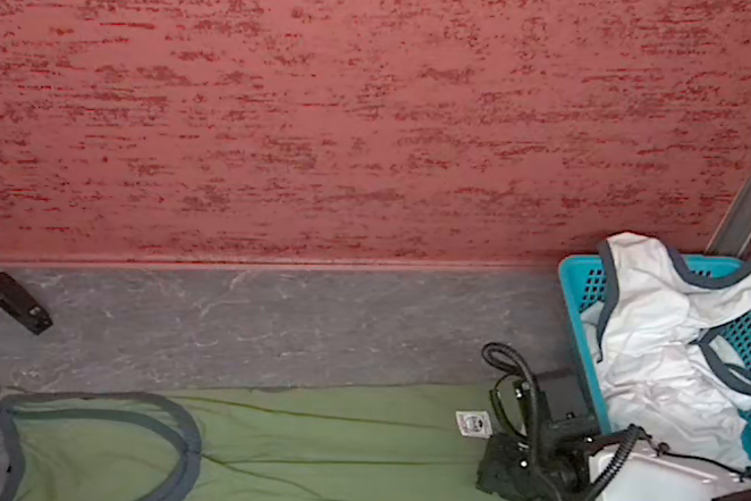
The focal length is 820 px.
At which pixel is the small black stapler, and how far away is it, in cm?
(7, 291), 117.1 cm
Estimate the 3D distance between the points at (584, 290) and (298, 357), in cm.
40.6
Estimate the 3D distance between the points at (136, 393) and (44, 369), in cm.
13.9
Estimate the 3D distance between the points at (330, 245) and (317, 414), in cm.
29.6
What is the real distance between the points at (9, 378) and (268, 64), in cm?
53.3
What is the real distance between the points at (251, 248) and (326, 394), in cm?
28.2
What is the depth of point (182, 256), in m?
1.27
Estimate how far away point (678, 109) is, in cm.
106.3
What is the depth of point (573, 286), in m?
1.10
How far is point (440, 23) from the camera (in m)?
0.96
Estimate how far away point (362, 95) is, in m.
1.04
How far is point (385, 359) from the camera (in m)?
1.14
